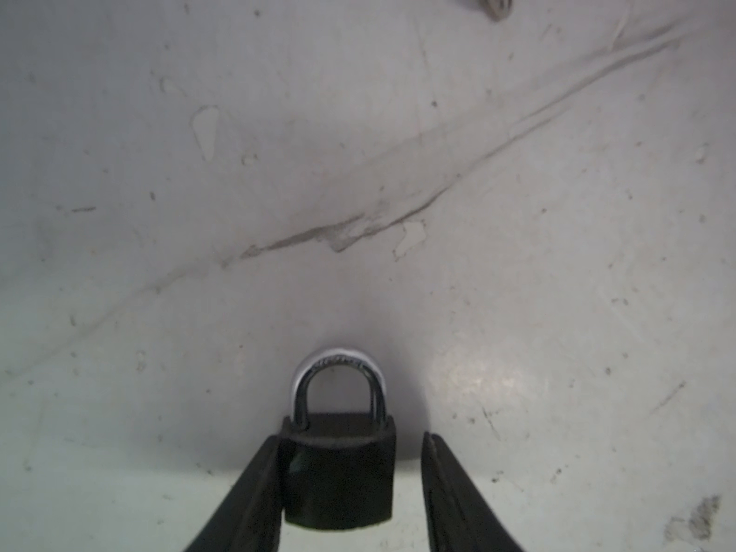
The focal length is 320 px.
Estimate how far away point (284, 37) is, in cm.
7.1
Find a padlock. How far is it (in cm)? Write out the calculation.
Pixel: (338, 453)
Edge pixels: (281, 439), (395, 439)
Apparent span = 395 − 281 = 114 px
Actual span ≈ 3.0 cm
Distance = focal length × actual span ÷ apparent span = 320 × 3.0 ÷ 114 = 8.4 cm
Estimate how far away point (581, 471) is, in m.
0.103
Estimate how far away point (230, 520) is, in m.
0.063
